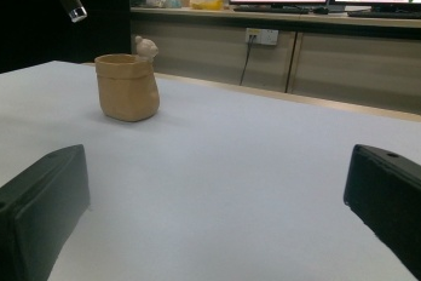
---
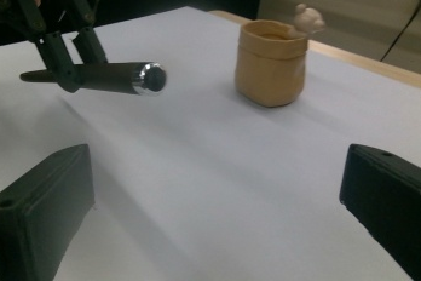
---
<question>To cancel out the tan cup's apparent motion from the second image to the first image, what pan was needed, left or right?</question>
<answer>left</answer>
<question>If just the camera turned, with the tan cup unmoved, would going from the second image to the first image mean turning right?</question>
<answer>yes</answer>
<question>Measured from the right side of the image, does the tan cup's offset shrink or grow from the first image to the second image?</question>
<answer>shrink</answer>
